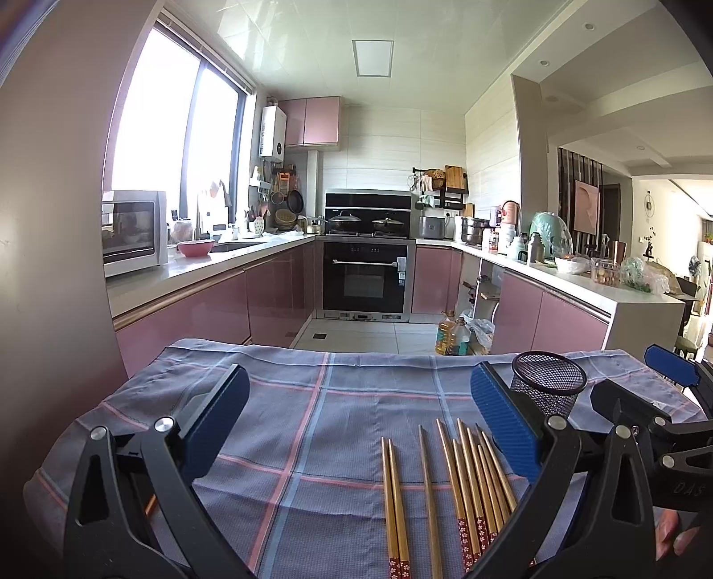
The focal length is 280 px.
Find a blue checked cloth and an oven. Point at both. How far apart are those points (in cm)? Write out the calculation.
Blue checked cloth: at (293, 491), depth ≈ 18.5 cm
Oven: at (365, 276), depth ≈ 248.4 cm
Offset across the image ≈ 30.5 cm
Depth offset = 248.4 − 18.5 = 229.9 cm
Total distance = √(offset across the image² + depth offset²) = √(30.5² + 229.9²) = 231.9 cm
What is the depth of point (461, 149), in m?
2.664
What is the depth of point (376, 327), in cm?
246.9
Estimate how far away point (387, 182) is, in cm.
279.7
